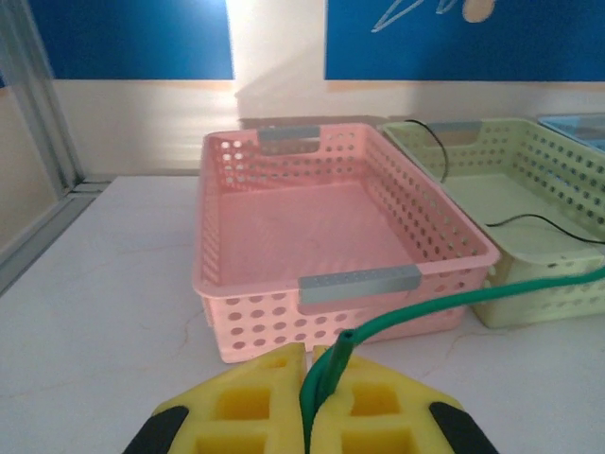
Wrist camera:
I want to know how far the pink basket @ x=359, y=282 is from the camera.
9.1 inches.
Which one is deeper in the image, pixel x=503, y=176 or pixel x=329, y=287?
Pixel x=503, y=176.
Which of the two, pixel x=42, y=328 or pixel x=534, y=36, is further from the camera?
Pixel x=534, y=36.
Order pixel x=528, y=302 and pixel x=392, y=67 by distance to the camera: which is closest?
Pixel x=528, y=302.
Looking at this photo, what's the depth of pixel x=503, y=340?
11.7 inches.
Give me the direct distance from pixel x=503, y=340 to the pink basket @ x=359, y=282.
6.0 inches.
